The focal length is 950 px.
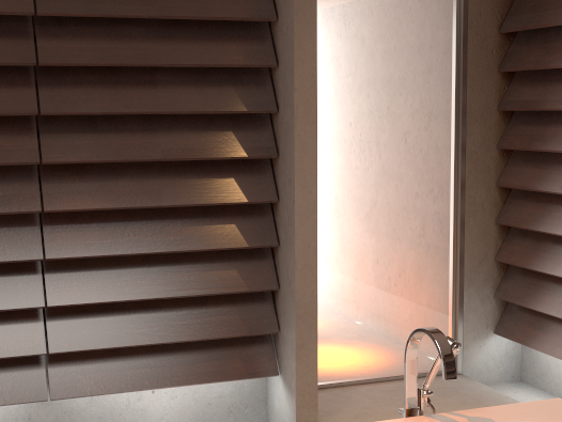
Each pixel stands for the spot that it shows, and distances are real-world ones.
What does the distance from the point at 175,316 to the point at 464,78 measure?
1860 millimetres

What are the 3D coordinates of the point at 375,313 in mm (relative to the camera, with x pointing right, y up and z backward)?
(463, -503, -4645)

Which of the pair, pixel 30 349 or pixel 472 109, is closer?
pixel 30 349

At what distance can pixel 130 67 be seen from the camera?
3845mm

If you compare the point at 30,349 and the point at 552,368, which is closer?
the point at 30,349

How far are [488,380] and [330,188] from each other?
4.40ft

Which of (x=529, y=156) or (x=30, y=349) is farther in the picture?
(x=529, y=156)

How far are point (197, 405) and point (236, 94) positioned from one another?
1.37 m

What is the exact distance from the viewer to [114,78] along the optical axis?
12.5 ft

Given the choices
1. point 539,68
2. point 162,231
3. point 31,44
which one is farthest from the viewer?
point 539,68

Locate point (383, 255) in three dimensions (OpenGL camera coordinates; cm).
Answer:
(50, -22, -463)

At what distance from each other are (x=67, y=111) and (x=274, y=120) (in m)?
0.88

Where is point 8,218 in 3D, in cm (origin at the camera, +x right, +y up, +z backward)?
(-108, -3, -372)

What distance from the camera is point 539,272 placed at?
4.61m

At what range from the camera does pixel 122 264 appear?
388cm

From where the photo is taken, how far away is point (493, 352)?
487 centimetres

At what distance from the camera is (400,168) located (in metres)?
4.61

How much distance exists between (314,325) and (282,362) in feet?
0.85

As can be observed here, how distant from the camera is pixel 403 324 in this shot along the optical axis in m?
4.70

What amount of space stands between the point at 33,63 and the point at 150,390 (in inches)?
57.9

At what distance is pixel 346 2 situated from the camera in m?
4.43

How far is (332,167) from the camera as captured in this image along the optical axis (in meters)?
4.49

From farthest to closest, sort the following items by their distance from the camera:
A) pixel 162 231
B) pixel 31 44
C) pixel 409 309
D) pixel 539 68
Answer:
1. pixel 409 309
2. pixel 539 68
3. pixel 162 231
4. pixel 31 44
